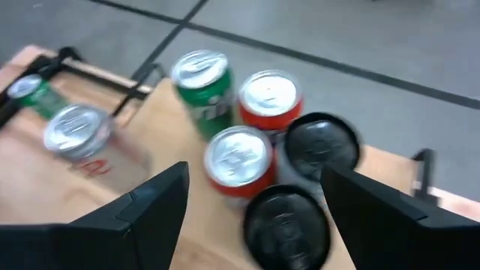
Q: With the camera turned upside down around its lens axis, which side of the silver Diet Coke can located at (x=84, y=138) would the green Sprite can located at (x=200, y=70) be on, left or right?
A: Left.
Q: With x increasing to the right across the image, is the x-coordinate of the green Sprite can located at (x=200, y=70) less than that of the silver Diet Coke can located at (x=84, y=138)?
A: No.
Q: If y counts upward from the bottom of the image, does min(y of the green Sprite can located at (x=200, y=70), y of the silver Diet Coke can located at (x=84, y=138)) equal the y of the green Sprite can located at (x=200, y=70)?
A: No.
